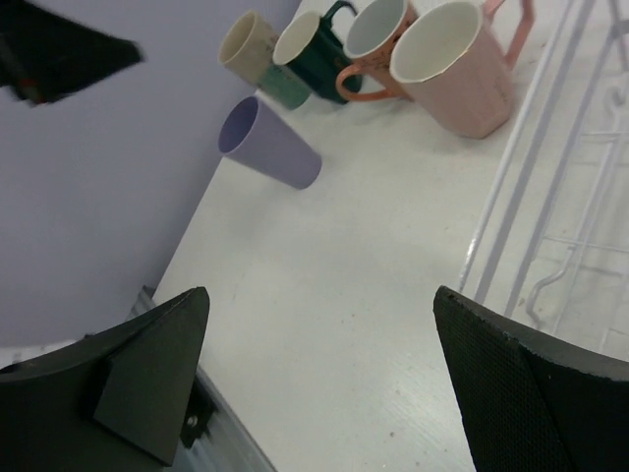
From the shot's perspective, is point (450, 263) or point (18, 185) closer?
point (450, 263)

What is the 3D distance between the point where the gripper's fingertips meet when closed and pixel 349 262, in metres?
0.30

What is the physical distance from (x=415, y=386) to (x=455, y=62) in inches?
10.76

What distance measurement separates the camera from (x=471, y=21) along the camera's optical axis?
31.7 centimetres

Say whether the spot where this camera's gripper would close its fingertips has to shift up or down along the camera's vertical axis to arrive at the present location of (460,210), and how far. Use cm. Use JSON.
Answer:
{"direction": "up", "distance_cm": 4.8}

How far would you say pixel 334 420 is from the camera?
389 millimetres

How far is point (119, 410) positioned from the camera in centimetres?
8.5

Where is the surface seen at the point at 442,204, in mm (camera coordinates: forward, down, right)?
(393, -39, 122)

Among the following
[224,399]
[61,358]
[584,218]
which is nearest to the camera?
[61,358]

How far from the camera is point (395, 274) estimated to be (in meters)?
0.40

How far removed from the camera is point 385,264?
16.32 inches

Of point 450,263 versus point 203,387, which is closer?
point 450,263

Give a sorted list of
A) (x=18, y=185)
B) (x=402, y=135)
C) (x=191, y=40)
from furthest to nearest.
(x=191, y=40) → (x=18, y=185) → (x=402, y=135)

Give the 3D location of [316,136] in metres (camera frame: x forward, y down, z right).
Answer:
(0.585, -0.160, -0.008)

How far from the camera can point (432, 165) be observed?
1.370 ft

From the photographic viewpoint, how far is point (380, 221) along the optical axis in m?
0.44

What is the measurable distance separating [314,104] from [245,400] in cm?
45.1

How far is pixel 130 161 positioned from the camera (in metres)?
0.72

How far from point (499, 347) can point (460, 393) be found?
0.116 feet

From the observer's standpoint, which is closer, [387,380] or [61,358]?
[61,358]

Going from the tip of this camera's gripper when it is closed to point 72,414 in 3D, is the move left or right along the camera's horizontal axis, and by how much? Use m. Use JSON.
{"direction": "left", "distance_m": 0.044}

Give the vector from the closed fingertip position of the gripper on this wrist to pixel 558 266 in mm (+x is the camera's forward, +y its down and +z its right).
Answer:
(152, 2, 187)

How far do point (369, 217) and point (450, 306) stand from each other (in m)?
0.33

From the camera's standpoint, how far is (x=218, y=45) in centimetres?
75.8

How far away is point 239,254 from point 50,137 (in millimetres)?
375

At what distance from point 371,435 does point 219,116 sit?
67.5 cm

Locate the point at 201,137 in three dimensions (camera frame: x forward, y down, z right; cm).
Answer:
(78.9, -21.5, -24.6)
